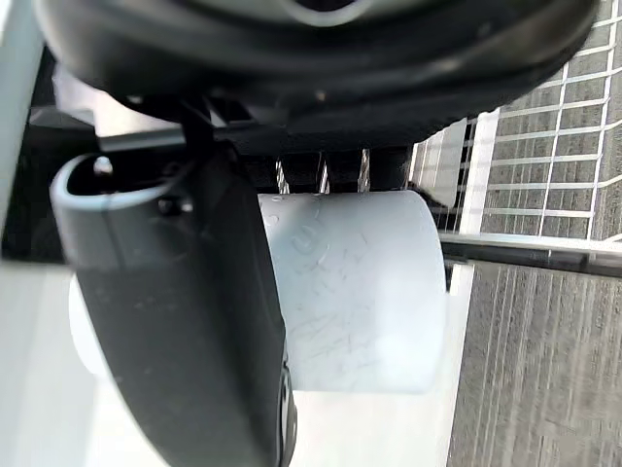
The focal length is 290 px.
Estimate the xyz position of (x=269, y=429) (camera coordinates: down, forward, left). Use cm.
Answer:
(4.2, 6.4, 1.1)

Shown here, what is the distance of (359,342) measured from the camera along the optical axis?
0.278 feet

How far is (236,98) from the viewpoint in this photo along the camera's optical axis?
4.7 centimetres

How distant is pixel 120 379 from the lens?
0.051 metres

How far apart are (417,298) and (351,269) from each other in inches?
0.82

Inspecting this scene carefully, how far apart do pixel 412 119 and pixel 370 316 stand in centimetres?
5.5

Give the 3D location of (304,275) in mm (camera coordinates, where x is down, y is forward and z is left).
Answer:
(12, 89, 4)

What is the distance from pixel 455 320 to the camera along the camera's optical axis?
0.619m

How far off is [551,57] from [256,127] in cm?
5.6

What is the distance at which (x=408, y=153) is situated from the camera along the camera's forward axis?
0.339ft

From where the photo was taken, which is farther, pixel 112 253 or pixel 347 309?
pixel 347 309

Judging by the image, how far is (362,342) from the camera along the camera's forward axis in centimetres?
8.5

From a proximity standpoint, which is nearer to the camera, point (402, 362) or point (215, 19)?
point (215, 19)

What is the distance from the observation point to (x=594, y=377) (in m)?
0.522

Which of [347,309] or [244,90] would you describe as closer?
[244,90]

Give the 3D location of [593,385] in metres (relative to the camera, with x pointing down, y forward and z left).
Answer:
(0.271, 0.521, -0.501)

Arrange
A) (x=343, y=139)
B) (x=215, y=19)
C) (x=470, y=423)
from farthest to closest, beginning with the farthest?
(x=470, y=423) → (x=343, y=139) → (x=215, y=19)

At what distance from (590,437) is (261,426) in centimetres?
74.3

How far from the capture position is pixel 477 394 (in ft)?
2.070

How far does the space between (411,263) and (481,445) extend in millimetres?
745

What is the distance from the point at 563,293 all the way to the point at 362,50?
73.0 cm

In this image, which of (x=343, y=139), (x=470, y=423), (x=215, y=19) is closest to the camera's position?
(x=215, y=19)

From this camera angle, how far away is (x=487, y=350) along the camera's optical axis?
63.4cm
